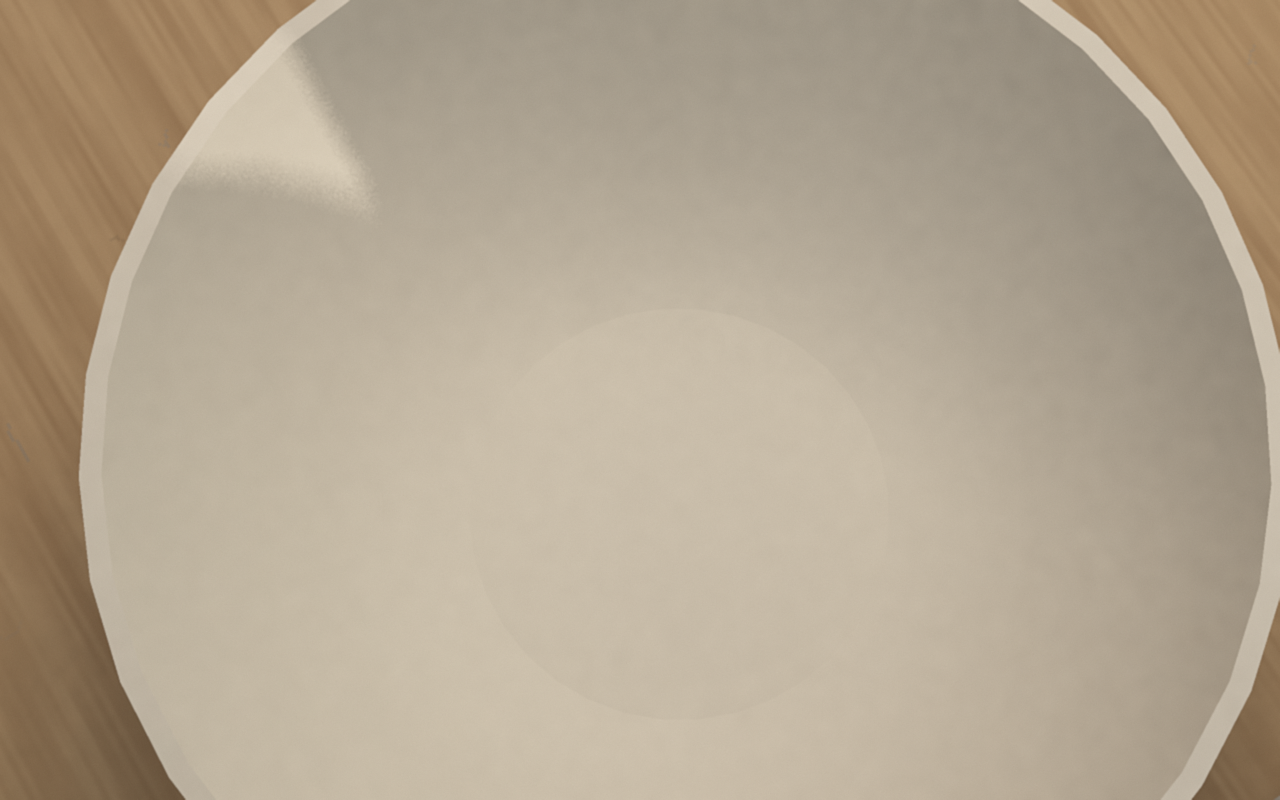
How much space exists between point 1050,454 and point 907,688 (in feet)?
0.137

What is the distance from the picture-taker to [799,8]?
33.9 centimetres

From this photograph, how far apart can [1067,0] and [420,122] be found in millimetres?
114

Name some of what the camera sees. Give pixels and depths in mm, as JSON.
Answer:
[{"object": "bowl", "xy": [684, 413], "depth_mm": 358}]

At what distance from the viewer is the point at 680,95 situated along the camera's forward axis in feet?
1.154

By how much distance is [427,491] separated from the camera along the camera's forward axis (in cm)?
35.4

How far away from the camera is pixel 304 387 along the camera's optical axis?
0.343m

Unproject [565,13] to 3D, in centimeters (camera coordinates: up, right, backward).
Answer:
(5.8, -1.1, -34.0)

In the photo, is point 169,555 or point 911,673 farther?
point 911,673

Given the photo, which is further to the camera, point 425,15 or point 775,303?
point 775,303

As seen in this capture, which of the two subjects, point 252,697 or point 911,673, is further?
point 911,673

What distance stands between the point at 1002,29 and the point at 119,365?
0.437 feet

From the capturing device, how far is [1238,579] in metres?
0.304

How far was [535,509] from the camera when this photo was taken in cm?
35.4

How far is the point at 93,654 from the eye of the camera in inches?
13.89

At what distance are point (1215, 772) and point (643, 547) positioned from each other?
0.311 ft

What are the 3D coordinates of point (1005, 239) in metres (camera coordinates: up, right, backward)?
(0.025, 0.056, -0.345)

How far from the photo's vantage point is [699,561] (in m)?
0.352
